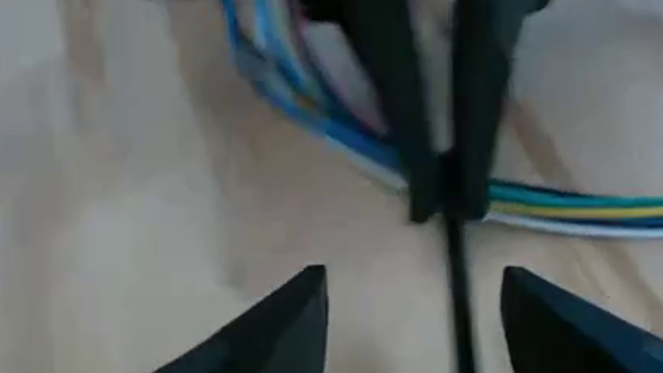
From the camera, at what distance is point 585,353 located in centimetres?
6.8

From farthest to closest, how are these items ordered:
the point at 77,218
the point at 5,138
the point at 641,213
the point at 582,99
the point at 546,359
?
the point at 5,138
the point at 77,218
the point at 582,99
the point at 641,213
the point at 546,359

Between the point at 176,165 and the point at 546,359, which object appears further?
the point at 176,165

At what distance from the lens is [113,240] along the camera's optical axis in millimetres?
167

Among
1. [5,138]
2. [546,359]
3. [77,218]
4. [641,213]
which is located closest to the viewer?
[546,359]

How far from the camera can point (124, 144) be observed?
7.37 inches

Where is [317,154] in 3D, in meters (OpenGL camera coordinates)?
(-0.004, 0.010, -0.164)

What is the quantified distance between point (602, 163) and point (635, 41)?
0.048 meters

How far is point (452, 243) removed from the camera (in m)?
0.138

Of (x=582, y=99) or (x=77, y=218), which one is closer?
(x=582, y=99)

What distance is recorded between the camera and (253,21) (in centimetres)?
20.3

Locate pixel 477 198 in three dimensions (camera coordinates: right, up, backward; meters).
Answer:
(0.035, -0.003, -0.119)

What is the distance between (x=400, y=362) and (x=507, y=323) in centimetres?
3.8

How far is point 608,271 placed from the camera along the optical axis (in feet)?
0.403

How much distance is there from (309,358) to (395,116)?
0.059 meters

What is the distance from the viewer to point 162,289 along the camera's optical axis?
0.154 metres

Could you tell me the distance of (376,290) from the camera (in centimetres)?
13.6

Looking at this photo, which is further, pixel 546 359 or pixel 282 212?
pixel 282 212

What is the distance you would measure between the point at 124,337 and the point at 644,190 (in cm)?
15.1

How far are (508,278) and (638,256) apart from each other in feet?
0.167

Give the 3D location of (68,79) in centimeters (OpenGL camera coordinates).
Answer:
(-10.5, 4.3, -21.3)

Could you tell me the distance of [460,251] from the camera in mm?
136
